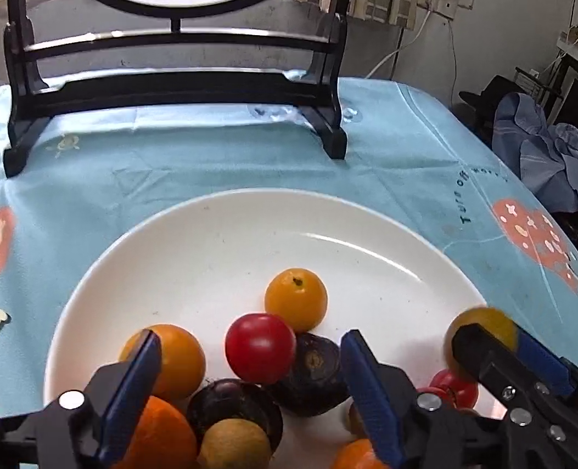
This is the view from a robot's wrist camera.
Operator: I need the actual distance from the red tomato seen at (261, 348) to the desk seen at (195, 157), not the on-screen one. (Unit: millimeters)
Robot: 218 mm
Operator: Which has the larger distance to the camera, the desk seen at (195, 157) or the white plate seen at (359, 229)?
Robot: The desk
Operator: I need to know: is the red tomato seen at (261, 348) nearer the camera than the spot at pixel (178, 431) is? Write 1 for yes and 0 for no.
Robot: 0
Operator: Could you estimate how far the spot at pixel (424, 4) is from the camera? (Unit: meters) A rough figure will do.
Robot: 0.86 m
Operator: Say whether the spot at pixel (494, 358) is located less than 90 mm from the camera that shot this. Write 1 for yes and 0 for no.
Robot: 0
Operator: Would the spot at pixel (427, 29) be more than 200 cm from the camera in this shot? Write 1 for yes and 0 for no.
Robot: 0
